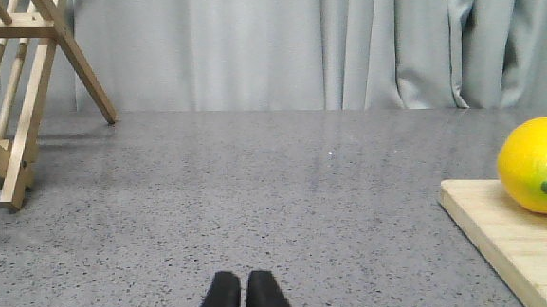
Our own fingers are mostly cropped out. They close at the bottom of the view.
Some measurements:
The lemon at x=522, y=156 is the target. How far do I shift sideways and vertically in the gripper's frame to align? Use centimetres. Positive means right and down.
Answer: 18.2, 2.6
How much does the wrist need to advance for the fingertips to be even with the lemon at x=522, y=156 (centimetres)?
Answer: 18.8
